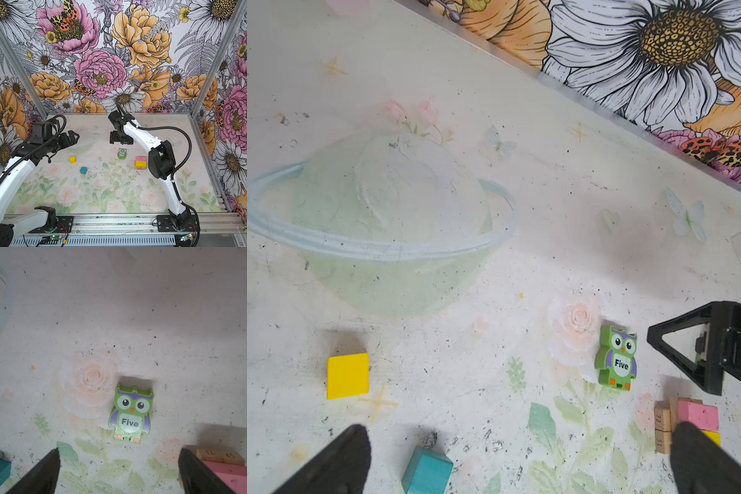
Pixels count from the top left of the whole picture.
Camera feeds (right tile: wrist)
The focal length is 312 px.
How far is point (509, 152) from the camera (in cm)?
41.5
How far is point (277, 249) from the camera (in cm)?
27.4
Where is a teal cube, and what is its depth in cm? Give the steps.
Pixel: (427, 475)
Endpoints: (407, 468), (448, 482)
Size in pixels = sqrt((448 - 407)**2 + (482 - 468)**2) = 43 px
Physical size ~ 3.7 cm
Depth = focal length * physical size / size in pixels = 312 * 3.7 / 43 = 26.8 cm
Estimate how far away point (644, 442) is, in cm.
40.6
